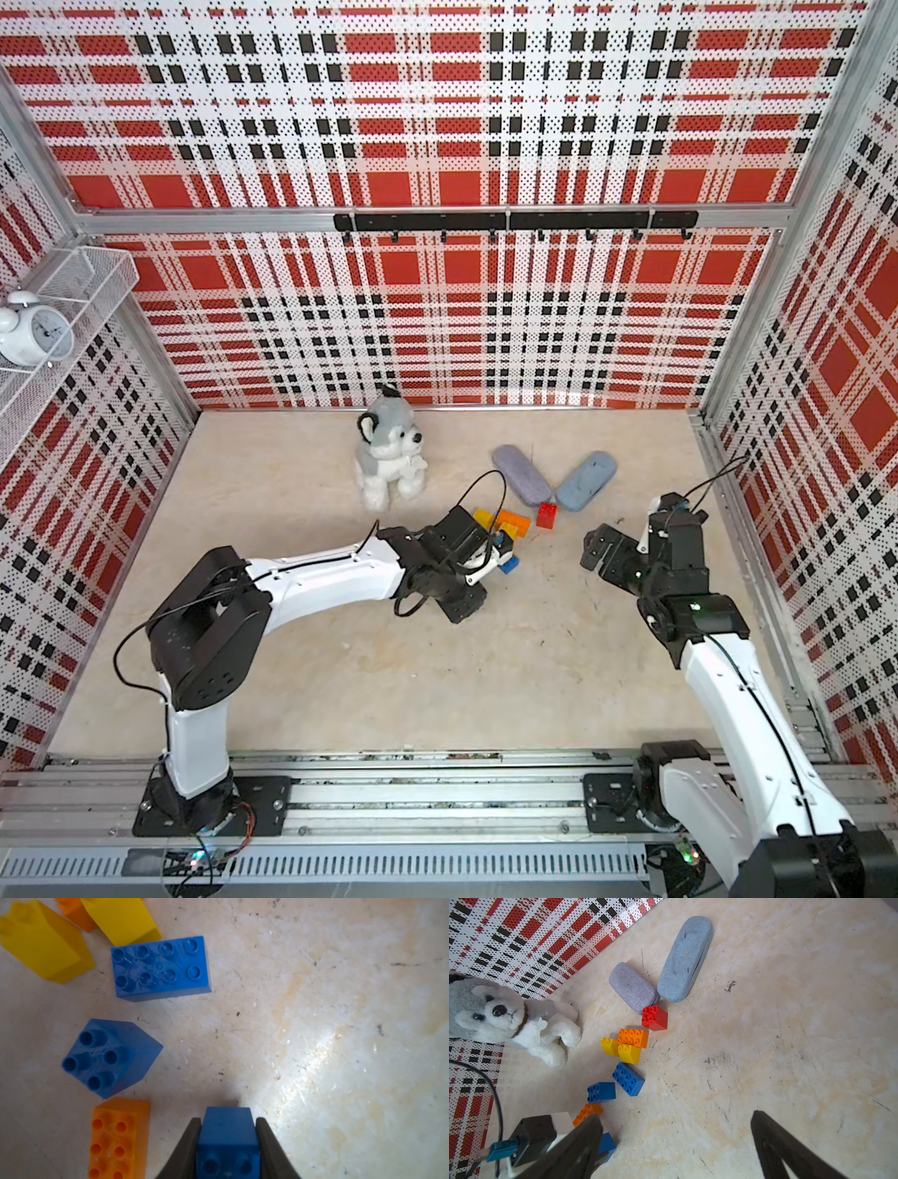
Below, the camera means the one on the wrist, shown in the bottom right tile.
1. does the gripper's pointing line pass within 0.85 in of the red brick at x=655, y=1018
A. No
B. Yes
A.
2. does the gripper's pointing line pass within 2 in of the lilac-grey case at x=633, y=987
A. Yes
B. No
B.
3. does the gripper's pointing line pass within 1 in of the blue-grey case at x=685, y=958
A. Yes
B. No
B.
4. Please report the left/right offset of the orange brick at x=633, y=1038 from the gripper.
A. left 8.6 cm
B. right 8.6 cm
A.
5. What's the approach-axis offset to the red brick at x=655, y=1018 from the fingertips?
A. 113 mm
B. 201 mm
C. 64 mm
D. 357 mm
B.
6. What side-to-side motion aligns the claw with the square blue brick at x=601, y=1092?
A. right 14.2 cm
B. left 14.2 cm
B.
